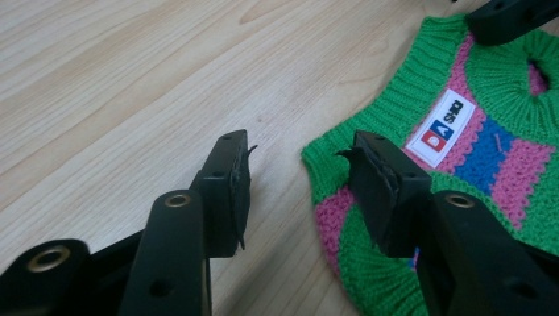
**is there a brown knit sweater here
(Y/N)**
N.

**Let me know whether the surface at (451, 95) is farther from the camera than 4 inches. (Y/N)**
Y.

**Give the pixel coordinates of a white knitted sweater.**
No white knitted sweater in view.

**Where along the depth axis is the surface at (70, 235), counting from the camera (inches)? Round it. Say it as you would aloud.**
Four inches.

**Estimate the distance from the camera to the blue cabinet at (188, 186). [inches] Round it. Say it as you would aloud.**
Not in frame.

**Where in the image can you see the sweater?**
(410, 92)

